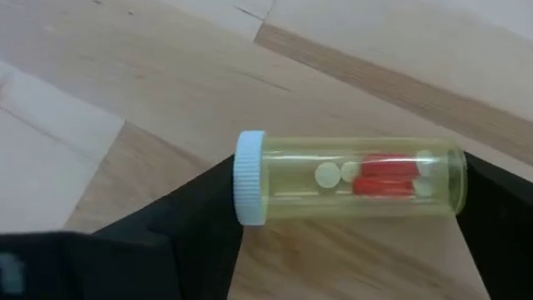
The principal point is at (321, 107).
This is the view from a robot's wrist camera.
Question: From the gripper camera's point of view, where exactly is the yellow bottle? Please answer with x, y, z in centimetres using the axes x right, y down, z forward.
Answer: (0.8, 1.8, 9.2)

